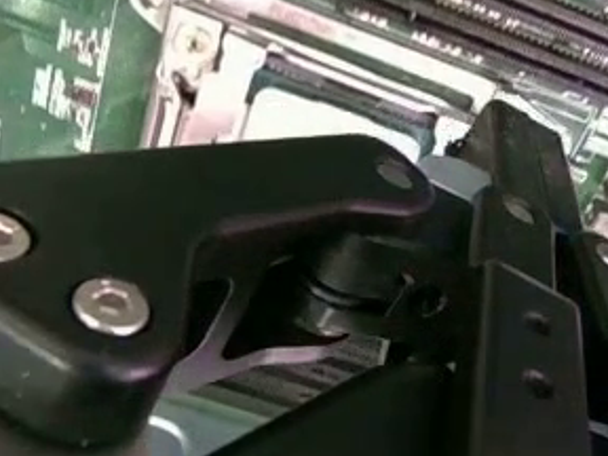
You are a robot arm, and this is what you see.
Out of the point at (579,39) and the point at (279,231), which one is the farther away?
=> The point at (579,39).
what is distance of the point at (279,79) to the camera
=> Around 0.188 m.
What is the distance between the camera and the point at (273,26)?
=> Around 0.185 m.
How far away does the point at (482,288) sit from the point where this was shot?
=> Around 0.094 m.
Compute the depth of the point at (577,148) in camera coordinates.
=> Around 0.189 m.
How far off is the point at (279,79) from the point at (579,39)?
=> Around 0.066 m.
